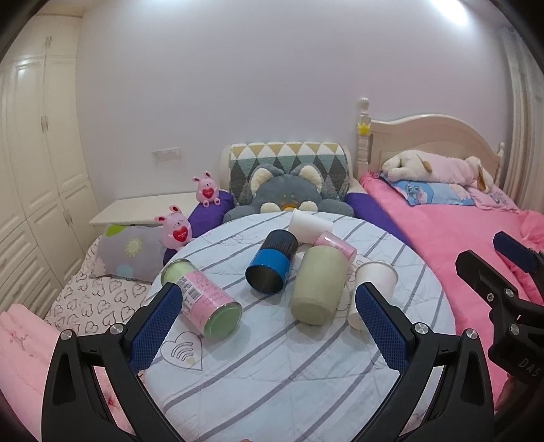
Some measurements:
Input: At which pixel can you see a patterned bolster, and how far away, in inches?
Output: [289, 159], 42.9 in
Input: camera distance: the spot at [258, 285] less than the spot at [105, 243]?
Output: Yes
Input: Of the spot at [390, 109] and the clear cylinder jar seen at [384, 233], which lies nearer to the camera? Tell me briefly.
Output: I can't spot any clear cylinder jar.
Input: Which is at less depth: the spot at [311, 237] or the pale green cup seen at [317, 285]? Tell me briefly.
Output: I'd say the pale green cup seen at [317, 285].
